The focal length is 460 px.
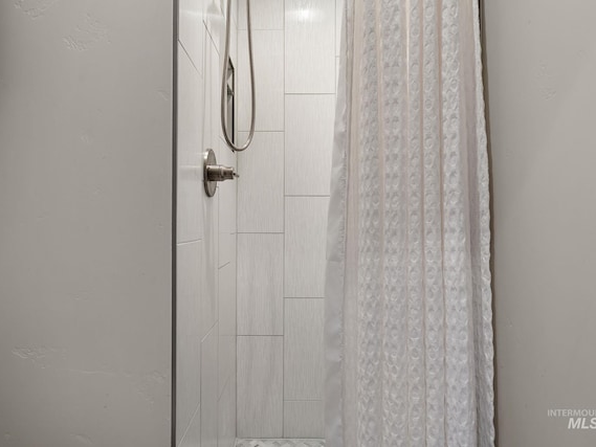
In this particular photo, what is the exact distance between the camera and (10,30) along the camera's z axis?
814 mm

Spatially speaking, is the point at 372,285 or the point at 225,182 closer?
the point at 372,285

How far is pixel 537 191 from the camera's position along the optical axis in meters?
0.82

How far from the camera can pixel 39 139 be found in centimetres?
82

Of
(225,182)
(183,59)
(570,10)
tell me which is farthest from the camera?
(225,182)

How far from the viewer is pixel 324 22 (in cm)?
175

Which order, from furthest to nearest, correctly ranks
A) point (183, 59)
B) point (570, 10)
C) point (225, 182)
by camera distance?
point (225, 182), point (183, 59), point (570, 10)

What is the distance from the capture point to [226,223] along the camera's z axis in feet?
5.04

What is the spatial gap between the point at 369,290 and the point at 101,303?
0.51 metres

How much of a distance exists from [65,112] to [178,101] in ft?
0.66

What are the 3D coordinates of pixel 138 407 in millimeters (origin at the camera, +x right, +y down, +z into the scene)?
(-287, 332, 819)

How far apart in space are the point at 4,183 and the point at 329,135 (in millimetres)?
1177

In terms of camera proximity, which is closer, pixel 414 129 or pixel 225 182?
pixel 414 129

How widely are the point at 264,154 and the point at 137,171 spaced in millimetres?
969

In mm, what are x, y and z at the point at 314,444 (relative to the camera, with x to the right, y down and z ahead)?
(62, 821, 1704)

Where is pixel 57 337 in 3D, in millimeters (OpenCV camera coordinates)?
(-435, 206, 817)

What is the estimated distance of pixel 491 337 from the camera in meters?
0.93

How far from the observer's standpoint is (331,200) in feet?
3.26

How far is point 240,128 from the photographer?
1.75 meters

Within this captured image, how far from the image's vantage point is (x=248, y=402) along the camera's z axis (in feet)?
5.74

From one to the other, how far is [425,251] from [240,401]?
115 cm

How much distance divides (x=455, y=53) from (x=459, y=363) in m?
0.61

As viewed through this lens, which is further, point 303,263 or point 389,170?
point 303,263
